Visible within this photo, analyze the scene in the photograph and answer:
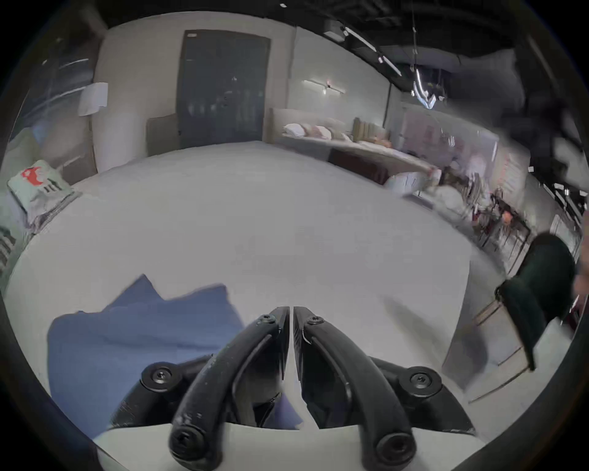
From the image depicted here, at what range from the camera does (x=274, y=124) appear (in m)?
2.481

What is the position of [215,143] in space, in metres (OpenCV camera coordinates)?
(-1.246, -1.453, 2.317)

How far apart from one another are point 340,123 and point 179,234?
405.8 centimetres

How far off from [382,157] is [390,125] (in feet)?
15.178

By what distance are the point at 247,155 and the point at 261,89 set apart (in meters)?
2.464

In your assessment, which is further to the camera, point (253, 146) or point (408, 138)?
point (408, 138)

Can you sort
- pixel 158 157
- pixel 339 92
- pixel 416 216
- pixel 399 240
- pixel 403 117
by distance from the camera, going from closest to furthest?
pixel 399 240 < pixel 416 216 < pixel 158 157 < pixel 339 92 < pixel 403 117

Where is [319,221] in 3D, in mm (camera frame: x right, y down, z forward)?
(49, -27, 336)

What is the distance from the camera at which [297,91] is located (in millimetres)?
2499

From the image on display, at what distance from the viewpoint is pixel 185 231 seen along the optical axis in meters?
0.254

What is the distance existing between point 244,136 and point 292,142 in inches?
34.49

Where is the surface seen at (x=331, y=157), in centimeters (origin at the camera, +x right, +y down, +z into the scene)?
(41.1, -87.5, 180.7)

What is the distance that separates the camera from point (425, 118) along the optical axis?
3991mm

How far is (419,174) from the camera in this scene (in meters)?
2.001

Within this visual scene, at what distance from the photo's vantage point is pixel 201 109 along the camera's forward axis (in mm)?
1871

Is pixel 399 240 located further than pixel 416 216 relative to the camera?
No

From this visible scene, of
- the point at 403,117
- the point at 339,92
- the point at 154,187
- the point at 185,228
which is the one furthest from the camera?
the point at 403,117

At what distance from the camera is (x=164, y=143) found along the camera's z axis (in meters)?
1.309

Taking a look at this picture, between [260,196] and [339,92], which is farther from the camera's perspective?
[339,92]

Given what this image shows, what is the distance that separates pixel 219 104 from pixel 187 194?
2.629 m

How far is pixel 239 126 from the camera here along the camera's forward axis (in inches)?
93.78

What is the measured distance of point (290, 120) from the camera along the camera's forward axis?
8.451 ft

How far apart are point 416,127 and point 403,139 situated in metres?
0.793
